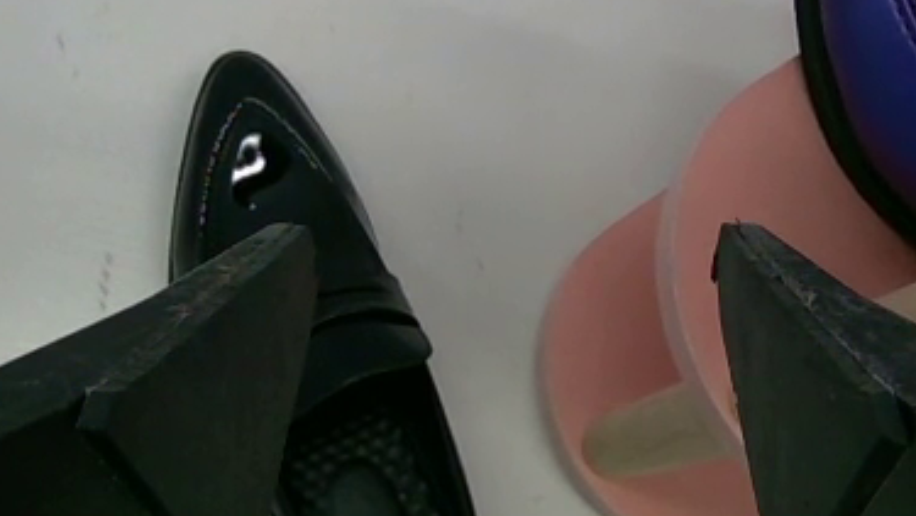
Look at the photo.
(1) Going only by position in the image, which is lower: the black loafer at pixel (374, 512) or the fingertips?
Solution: the black loafer at pixel (374, 512)
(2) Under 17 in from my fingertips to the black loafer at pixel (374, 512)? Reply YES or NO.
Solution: YES
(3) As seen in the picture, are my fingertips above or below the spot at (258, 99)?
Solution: below
